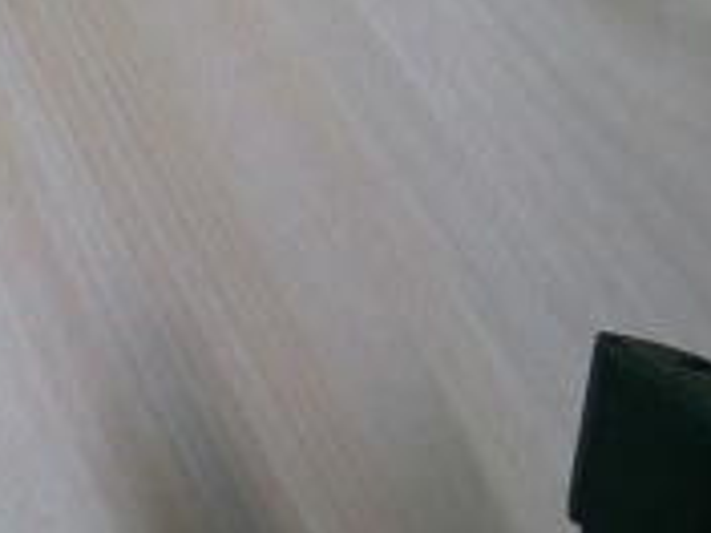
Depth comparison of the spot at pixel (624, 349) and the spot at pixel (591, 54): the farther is the spot at pixel (591, 54).
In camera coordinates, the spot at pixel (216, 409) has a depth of 13.4 cm.
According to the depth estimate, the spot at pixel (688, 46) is 15.3 cm from the camera.
